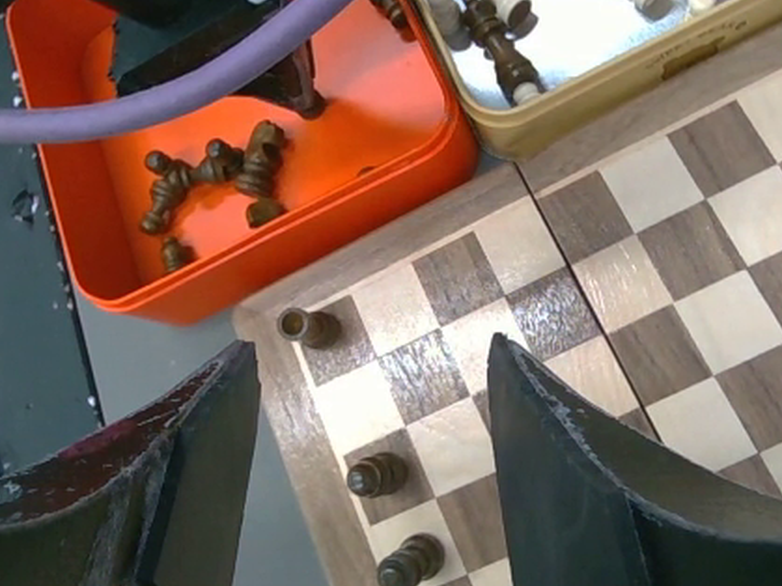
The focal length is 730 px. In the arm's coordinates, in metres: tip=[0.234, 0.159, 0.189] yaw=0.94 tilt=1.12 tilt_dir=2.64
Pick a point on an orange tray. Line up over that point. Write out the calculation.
Orange tray: pixel (364, 189)
Spot straight below the gripper: (474, 397)
Offset right in the image ≈ -0.039 m
Offset up in the image ≈ 0.082 m
Image right, in the arm's axes = (cos(yaw), sin(yaw)) = (cos(0.94), sin(0.94)) = (0.590, 0.808)
Image up, in the arm's axes = (-sin(yaw), cos(yaw)) = (-0.808, 0.590)
Move = offset right × image right + offset up × image up = -0.039 × (0.590, 0.808) + 0.082 × (-0.808, 0.590) = (-0.089, 0.017) m
Target = tip + move = (0.234, 0.159) + (-0.089, 0.017) = (0.145, 0.176) m
Length of the move = √((-0.089)² + 0.017²) = 0.091 m
Lined up before the move (within 0.02 m)? 0.091 ≥ 0.02, so no
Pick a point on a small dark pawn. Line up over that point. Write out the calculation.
Small dark pawn: pixel (418, 558)
Spot straight below the gripper: (474, 397)
Offset right in the image ≈ -0.018 m
Offset up in the image ≈ -0.058 m
Image right, in the arm's axes = (cos(yaw), sin(yaw)) = (cos(0.94), sin(0.94)) = (0.590, 0.808)
Image up, in the arm's axes = (-sin(yaw), cos(yaw)) = (-0.808, 0.590)
Move = offset right × image right + offset up × image up = -0.018 × (0.590, 0.808) + (-0.058) × (-0.808, 0.590) = (0.036, -0.049) m
Target = tip + move = (0.234, 0.159) + (0.036, -0.049) = (0.270, 0.110) m
Length of the move = √(0.036² + (-0.049)²) = 0.061 m
Lined up before the move (within 0.02 m)? 0.061 ≥ 0.02, so no
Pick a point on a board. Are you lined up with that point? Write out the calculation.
Board: pixel (741, 260)
Spot straight below the gripper: (474, 397)
Offset right in the image ≈ 0.104 m
Offset up in the image ≈ 0.050 m
Image right, in the arm's axes = (cos(yaw), sin(yaw)) = (cos(0.94), sin(0.94)) = (0.590, 0.808)
Image up, in the arm's axes = (-sin(yaw), cos(yaw)) = (-0.808, 0.590)
Move = offset right × image right + offset up × image up = 0.104 × (0.590, 0.808) + 0.050 × (-0.808, 0.590) = (0.021, 0.114) m
Target = tip + move = (0.234, 0.159) + (0.021, 0.114) = (0.255, 0.273) m
Length of the move = √(0.021² + 0.114²) = 0.116 m
Lined up (within 0.02 m)? 0.116 ≥ 0.02, so no
